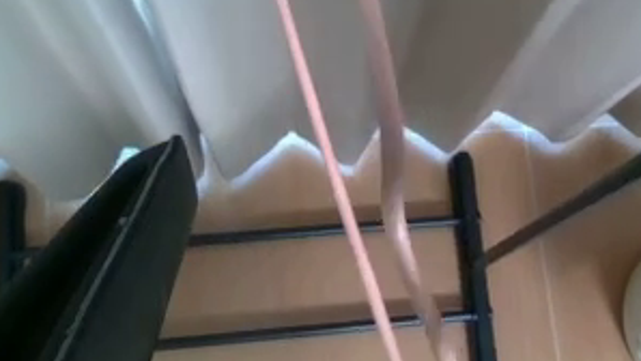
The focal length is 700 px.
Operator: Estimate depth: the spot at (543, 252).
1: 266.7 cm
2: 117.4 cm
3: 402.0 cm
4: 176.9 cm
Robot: 2
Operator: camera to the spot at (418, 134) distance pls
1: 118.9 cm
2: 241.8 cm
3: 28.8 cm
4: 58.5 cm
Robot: 1
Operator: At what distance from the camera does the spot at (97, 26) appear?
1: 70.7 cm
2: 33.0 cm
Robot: 1
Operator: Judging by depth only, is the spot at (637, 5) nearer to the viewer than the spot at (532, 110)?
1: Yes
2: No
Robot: 1
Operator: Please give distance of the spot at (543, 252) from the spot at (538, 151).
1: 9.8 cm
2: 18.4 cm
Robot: 2
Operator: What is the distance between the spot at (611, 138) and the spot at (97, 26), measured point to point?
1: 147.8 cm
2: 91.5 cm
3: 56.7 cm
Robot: 2
